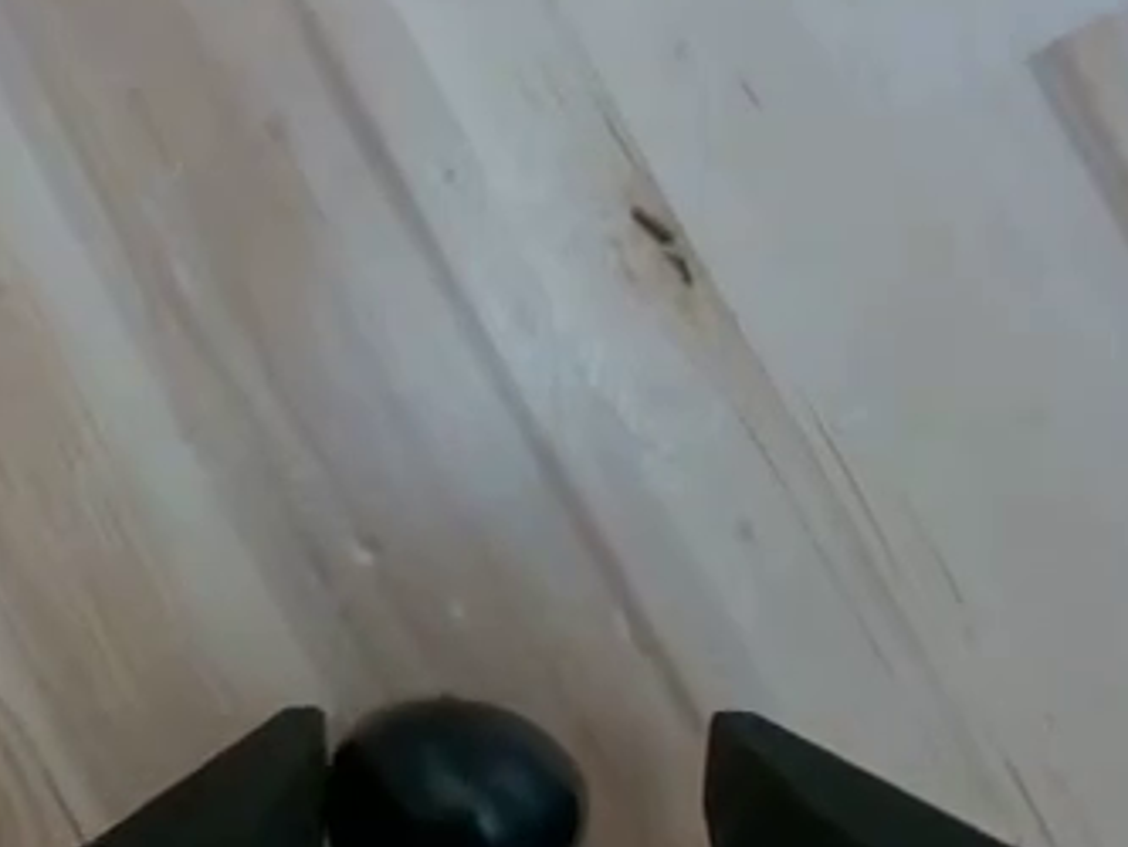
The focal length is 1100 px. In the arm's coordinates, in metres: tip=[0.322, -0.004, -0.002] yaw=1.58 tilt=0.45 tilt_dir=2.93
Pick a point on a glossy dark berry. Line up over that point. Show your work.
Glossy dark berry: pixel (452, 824)
Where the gripper would land: (524, 750)
Error right in the image: about -0.009 m
Error up in the image: about -0.006 m
Image right, in the arm's axes = (cos(yaw), sin(yaw)) = (cos(1.58), sin(1.58)) = (-0.009, 1.000)
Image up, in the arm's axes = (-sin(yaw), cos(yaw)) = (-1.000, -0.009)
Move = error right * image right + error up * image up = -0.009 * (-0.009, 1.000) + (-0.006) * (-1.000, -0.009) = (0.006, -0.009) m
Target = tip + move = (0.322, -0.004) + (0.006, -0.009) = (0.328, -0.013) m
Distance to move = sqrt(0.006^2 + (-0.009)^2) = 0.011 m
Already lined up (within 0.02 m)? 0.011 < 0.02, so yes
